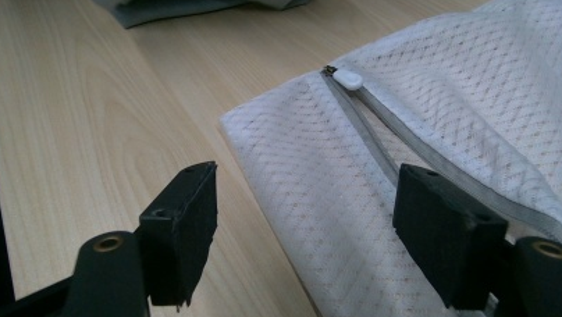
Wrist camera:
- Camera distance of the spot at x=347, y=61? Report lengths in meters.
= 0.188
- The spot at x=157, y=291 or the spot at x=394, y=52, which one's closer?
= spot at x=157, y=291
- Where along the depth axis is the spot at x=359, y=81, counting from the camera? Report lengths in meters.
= 0.163
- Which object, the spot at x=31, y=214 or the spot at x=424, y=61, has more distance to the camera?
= spot at x=424, y=61
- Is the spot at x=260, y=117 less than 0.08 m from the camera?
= No.
